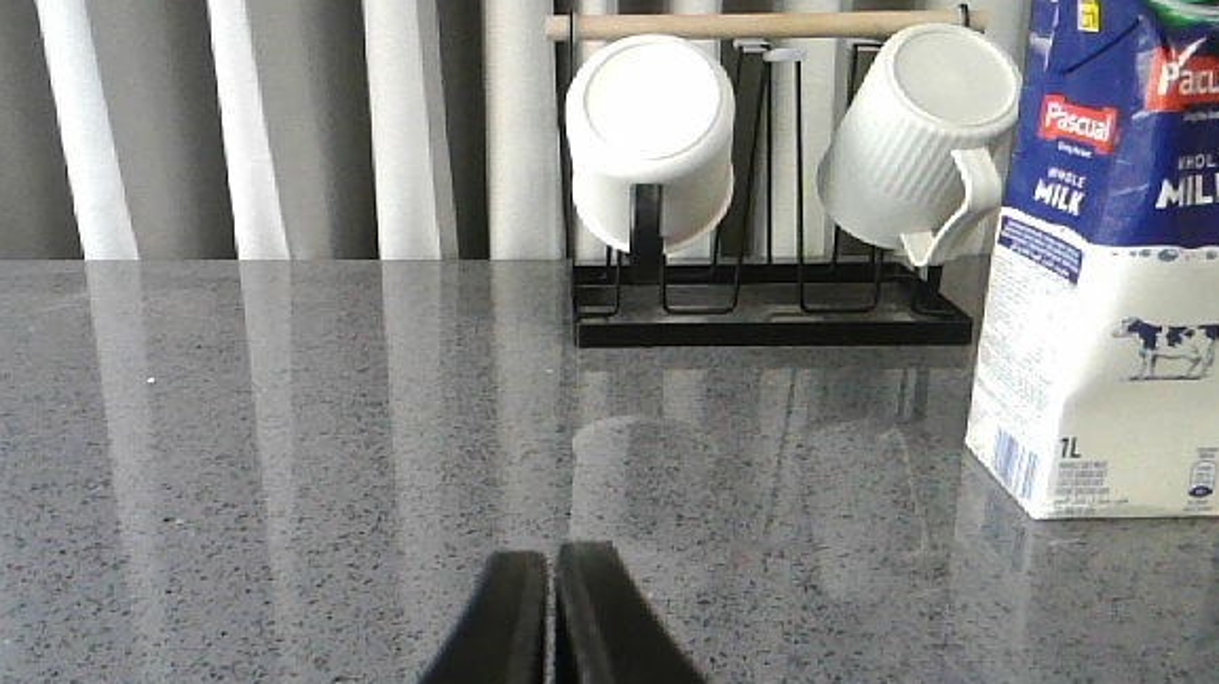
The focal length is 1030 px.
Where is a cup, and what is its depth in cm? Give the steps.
Location: (907, 178)
Edges: (878, 245), (983, 36)
Size in the image = sqrt((983 - 878)^2 + (245 - 36)^2) = 234 px
Physical size: about 11.9 cm
Distance from the camera = focal length * physical size / size in the image = 1030 * 11.9 / 234 = 52.4 cm
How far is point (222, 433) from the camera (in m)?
0.49
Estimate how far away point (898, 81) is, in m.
0.52
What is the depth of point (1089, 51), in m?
0.37
